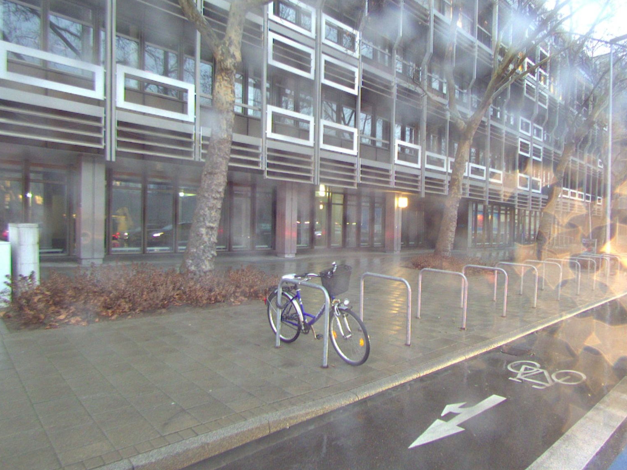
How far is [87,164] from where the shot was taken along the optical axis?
11.9m

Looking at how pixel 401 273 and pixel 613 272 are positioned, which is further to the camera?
pixel 613 272

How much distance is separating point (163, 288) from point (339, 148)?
11.5 meters

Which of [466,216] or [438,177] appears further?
[466,216]

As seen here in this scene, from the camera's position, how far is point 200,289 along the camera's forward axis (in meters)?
7.28

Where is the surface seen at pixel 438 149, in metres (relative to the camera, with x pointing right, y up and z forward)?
(7.50, 4.91, 24.56)

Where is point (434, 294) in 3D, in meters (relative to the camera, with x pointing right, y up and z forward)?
(2.74, -1.29, 9.28)

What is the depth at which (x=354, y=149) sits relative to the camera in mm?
17457

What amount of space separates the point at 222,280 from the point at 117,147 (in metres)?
5.61

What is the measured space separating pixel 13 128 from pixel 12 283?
5729 mm

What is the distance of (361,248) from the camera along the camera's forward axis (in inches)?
905

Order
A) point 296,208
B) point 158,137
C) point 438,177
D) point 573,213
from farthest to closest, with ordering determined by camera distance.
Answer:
point 573,213 > point 438,177 > point 296,208 > point 158,137

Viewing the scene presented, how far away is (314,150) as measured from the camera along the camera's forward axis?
15884mm

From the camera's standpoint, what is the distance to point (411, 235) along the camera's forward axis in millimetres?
30145

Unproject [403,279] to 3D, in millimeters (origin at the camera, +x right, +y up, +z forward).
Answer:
(2546, -1212, 11597)

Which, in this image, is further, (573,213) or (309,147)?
(573,213)

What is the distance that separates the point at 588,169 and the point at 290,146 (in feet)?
127

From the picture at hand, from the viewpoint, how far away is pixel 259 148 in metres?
14.2

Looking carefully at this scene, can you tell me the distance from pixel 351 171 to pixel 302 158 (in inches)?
114

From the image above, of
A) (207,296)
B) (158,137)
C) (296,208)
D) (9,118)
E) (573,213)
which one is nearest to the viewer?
(207,296)

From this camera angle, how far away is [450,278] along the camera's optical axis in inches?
484

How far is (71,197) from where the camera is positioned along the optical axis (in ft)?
45.9

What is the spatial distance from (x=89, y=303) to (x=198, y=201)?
311 centimetres
